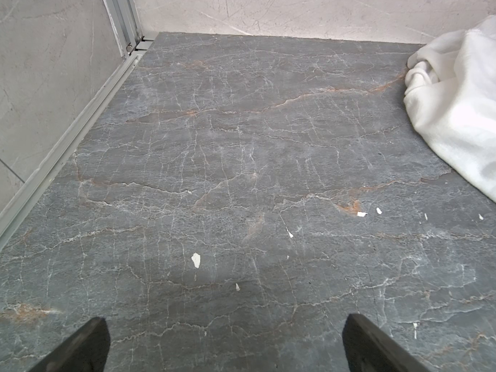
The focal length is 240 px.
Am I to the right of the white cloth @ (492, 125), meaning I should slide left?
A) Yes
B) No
B
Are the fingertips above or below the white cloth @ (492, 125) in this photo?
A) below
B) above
A
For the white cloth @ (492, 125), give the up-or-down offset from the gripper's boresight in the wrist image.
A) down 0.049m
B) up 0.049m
B
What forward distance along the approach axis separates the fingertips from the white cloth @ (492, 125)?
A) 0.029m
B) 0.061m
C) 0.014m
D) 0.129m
D
